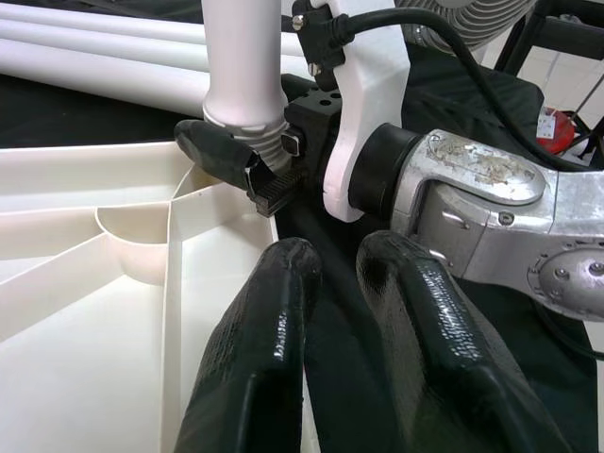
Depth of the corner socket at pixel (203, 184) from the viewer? roughly 22.9 cm
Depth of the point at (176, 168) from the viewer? roughly 24.4 cm
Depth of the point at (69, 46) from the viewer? roughly 33.1 cm
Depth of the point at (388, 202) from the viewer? roughly 16.9 cm
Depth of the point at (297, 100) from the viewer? roughly 18.3 cm
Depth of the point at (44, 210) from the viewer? roughly 19.0 cm
